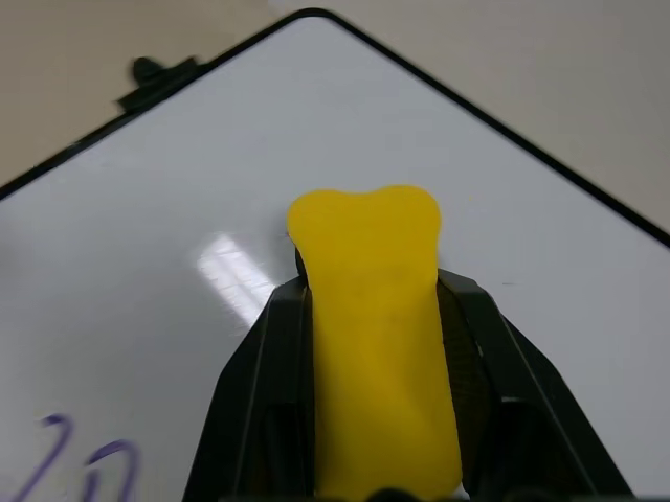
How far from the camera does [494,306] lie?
0.260ft

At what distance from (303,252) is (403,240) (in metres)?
0.023

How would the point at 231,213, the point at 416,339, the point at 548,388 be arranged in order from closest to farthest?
the point at 548,388
the point at 416,339
the point at 231,213

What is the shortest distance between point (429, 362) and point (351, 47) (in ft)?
0.376

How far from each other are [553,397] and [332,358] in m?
0.042

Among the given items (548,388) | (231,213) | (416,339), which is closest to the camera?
(548,388)

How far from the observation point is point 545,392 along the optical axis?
63mm

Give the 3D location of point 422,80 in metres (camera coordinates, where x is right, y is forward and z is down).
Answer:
(0.032, 0.143, -0.059)

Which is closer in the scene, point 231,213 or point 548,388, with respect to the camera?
point 548,388

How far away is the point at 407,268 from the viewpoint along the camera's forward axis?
9.3 centimetres

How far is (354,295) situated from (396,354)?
0.015m

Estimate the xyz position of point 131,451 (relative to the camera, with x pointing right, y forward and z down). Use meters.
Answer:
(-0.047, 0.097, 0.048)

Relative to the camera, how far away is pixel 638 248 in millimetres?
118

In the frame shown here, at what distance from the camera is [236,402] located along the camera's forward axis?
2.46 inches

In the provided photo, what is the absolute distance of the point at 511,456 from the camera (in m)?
0.065

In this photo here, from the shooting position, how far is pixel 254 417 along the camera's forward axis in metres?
0.061

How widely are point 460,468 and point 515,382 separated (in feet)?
0.074

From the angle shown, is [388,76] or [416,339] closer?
[416,339]

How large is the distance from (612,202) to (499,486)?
0.096 m

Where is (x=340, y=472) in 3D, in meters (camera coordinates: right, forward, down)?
(0.002, 0.077, 0.042)

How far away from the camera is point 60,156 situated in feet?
0.427

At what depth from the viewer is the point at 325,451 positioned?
0.077 meters

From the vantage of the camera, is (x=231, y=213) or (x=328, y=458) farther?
(x=231, y=213)
